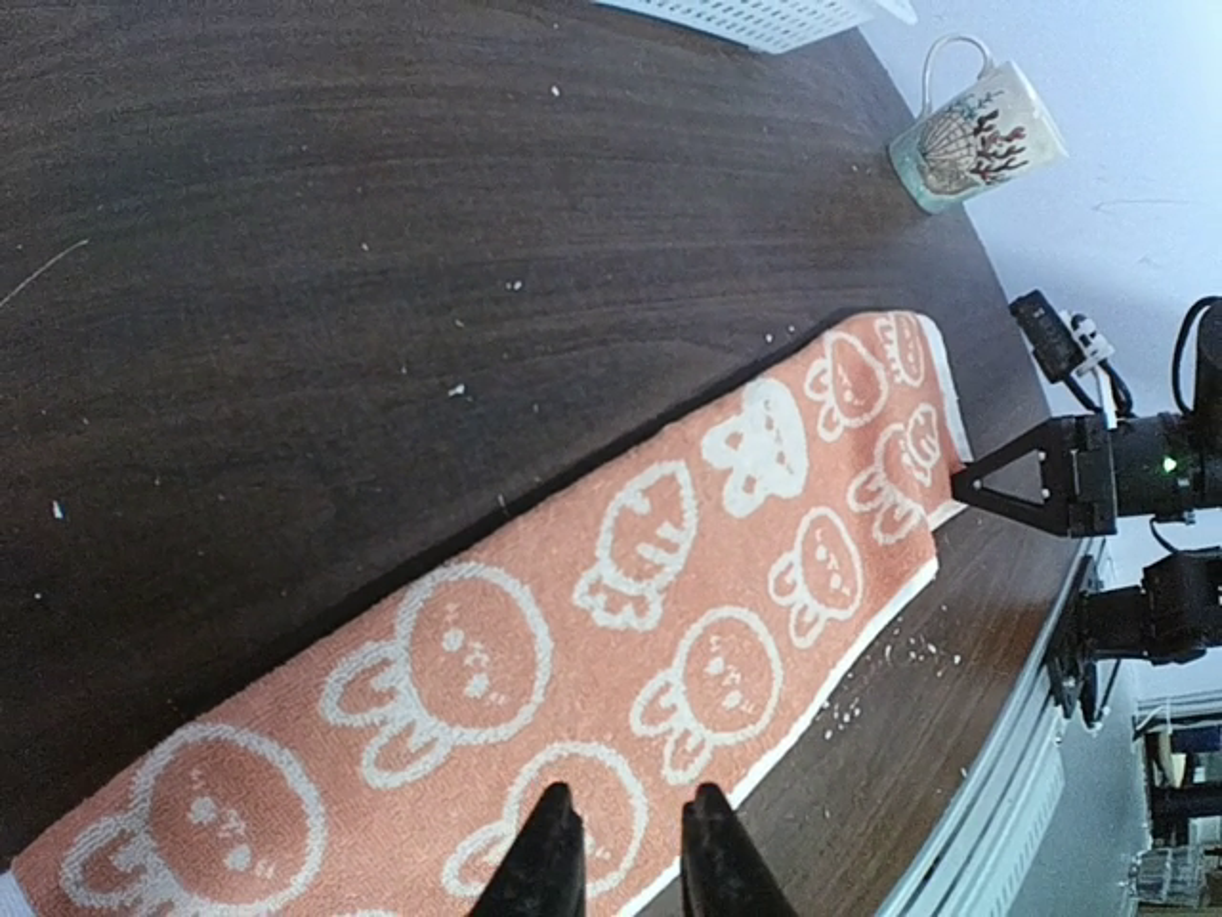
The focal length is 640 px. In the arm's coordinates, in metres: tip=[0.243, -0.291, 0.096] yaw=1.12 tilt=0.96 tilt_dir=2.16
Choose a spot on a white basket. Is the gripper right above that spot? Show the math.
White basket: at (774, 27)
Going straight down, the gripper lands at: (455, 762)
Offset right in the picture: about 0.140 m
Offset up in the picture: about 0.410 m
Picture right, in the arm's axes = (cos(yaw), sin(yaw)) = (cos(1.12), sin(1.12)) = (0.436, 0.900)
Picture up, in the arm's axes = (-sin(yaw), cos(yaw)) = (-0.900, 0.436)
Move = offset right * picture right + offset up * picture up = 0.140 * (0.436, 0.900) + 0.410 * (-0.900, 0.436) = (-0.308, 0.305) m
New position = tip + move = (0.243, -0.291) + (-0.308, 0.305) = (-0.065, 0.014) m
Length of the move = sqrt((-0.308)^2 + 0.305^2) = 0.433 m
Lined up (within 0.02 m)? 0.433 >= 0.02, so no
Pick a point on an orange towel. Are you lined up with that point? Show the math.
Orange towel: at (638, 644)
Going straight down, the gripper lands at: (455, 762)
Offset right in the picture: about 0.060 m
Offset up in the picture: about 0.037 m
Picture right, in the arm's axes = (cos(yaw), sin(yaw)) = (cos(1.12), sin(1.12)) = (0.436, 0.900)
Picture up, in the arm's axes = (-sin(yaw), cos(yaw)) = (-0.900, 0.436)
Move = offset right * picture right + offset up * picture up = 0.060 * (0.436, 0.900) + 0.037 * (-0.900, 0.436) = (-0.007, 0.070) m
New position = tip + move = (0.243, -0.291) + (-0.007, 0.070) = (0.236, -0.221) m
Length of the move = sqrt((-0.007)^2 + 0.070^2) = 0.070 m
Lined up (within 0.02 m)? 0.070 >= 0.02, so no
